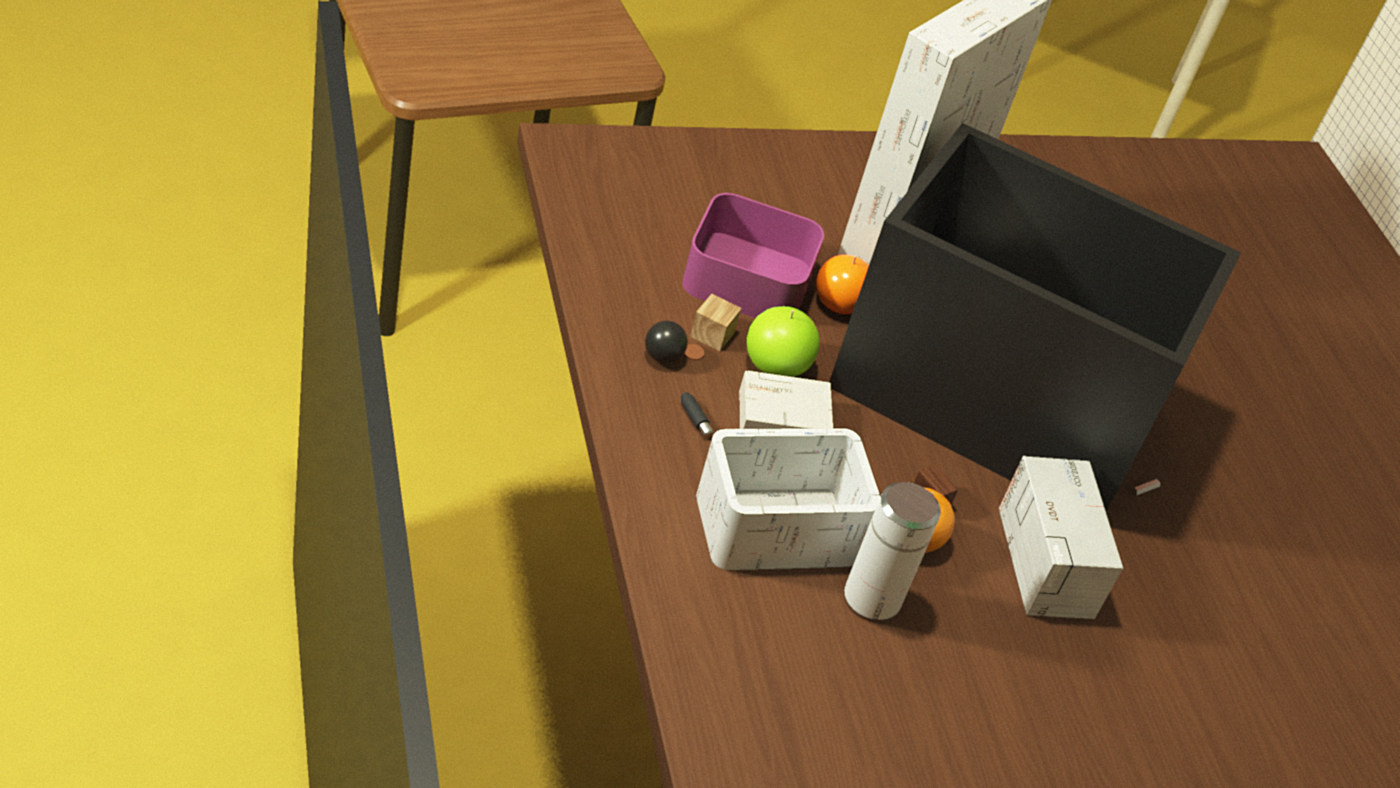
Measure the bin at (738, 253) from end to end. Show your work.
Physical span ≈ 13.3 cm
Endpoints: (693, 238), (810, 277)
Apparent span = √((810 − 693)² + (277 − 238)²) = 123 px
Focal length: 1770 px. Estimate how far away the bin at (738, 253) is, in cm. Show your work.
Distance from the camera = focal length × physical span / apparent span = 1770 × 13.3 / 123 = 191.4 cm
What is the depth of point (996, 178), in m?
1.774
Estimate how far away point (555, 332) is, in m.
2.913
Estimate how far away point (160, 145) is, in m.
3.055
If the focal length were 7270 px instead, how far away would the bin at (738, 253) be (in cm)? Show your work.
Distance from the camera = focal length × physical span / apparent span = 7270 × 13.3 / 123 = 786.1 cm
